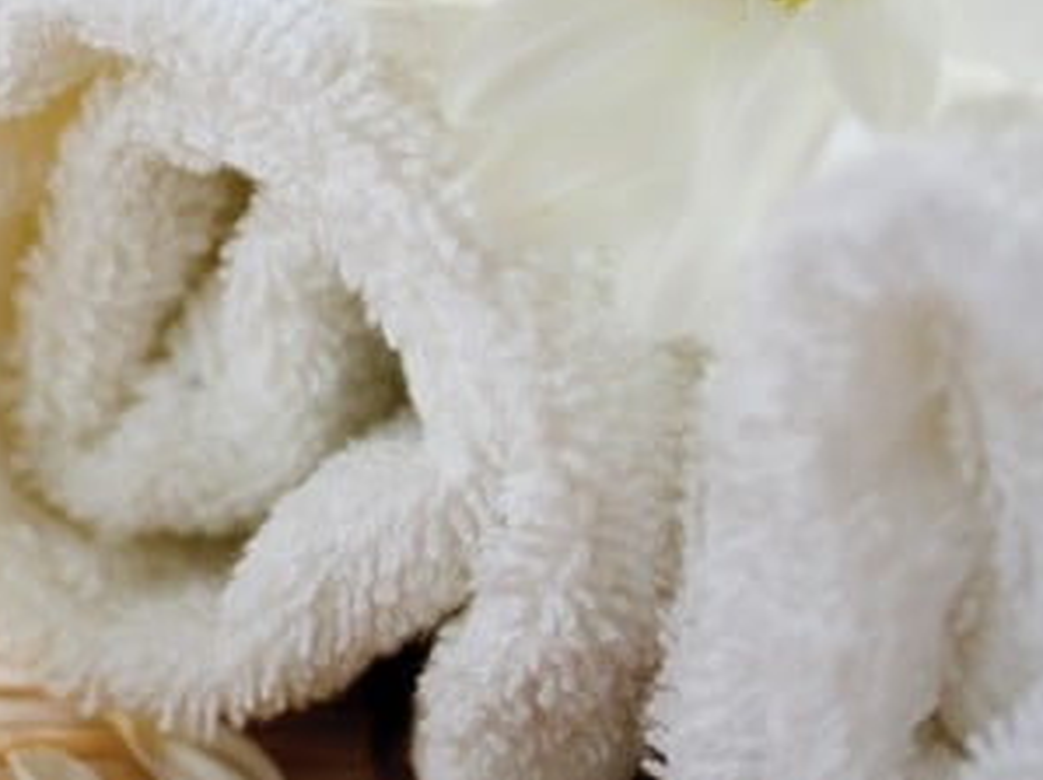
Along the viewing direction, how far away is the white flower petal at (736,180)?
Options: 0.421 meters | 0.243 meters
0.421 meters
